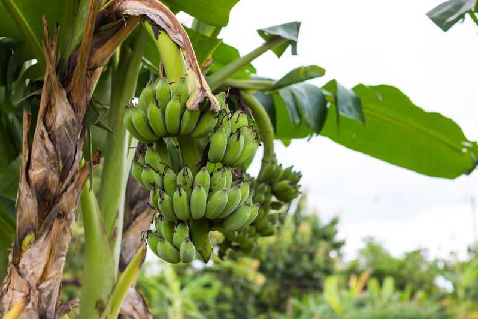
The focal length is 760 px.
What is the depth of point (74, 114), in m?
2.528
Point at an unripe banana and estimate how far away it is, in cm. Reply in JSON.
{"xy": [156, 118], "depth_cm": 202.2}
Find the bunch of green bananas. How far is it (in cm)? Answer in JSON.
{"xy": [166, 113], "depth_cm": 198.8}
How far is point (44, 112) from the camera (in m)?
2.531
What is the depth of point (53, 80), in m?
2.489
